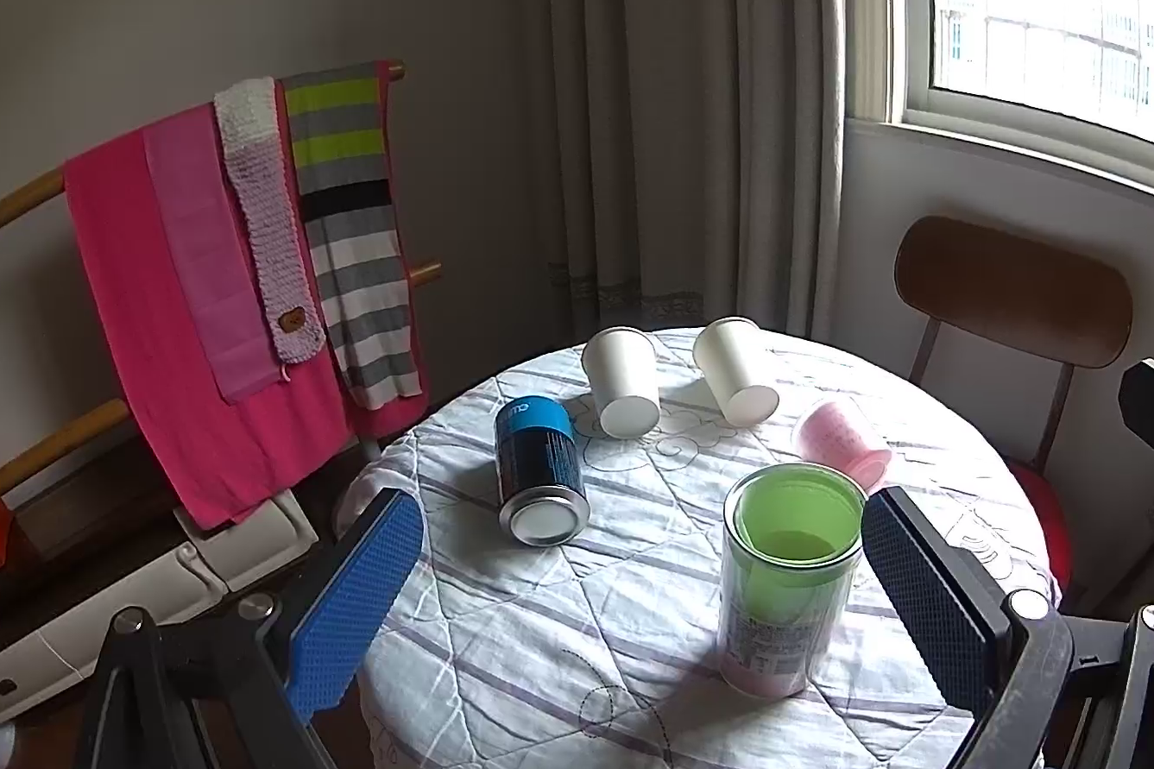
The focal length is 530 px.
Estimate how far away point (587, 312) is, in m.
1.43
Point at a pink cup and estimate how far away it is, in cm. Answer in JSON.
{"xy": [841, 440], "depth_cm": 36.7}
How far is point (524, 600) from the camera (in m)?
0.31
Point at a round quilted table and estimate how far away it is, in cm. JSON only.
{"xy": [564, 746], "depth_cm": 22.0}
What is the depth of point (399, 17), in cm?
108.2
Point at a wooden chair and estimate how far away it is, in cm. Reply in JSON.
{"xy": [1013, 298], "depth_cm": 69.6}
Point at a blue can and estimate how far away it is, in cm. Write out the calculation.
Pixel: (536, 466)
Opposite edges: (496, 473), (581, 469)
Size in the image = sqrt((581 - 496)^2 + (473 - 469)^2) = 85 px
Actual size: about 5.9 cm
Distance = focal length * actual size / size in the image = 530 * 5.9 / 85 = 36.8 cm
